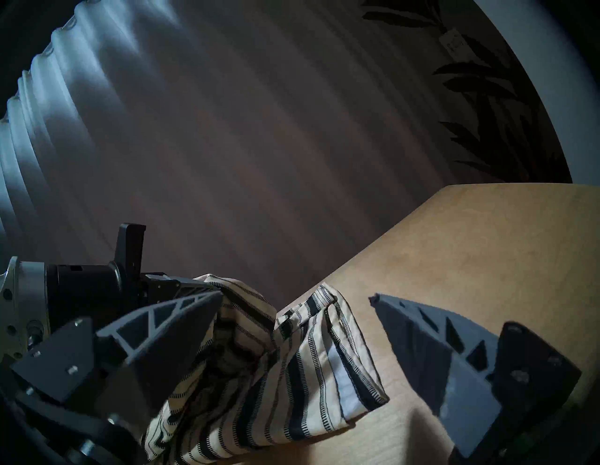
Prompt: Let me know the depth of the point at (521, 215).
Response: 22.6 centimetres

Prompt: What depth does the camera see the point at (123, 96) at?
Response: 88.3 centimetres

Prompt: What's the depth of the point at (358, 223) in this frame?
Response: 95.3 centimetres

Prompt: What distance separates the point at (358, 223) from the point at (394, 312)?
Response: 89.5 centimetres

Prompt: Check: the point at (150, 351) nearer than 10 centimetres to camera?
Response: Yes

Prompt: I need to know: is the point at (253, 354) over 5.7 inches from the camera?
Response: Yes

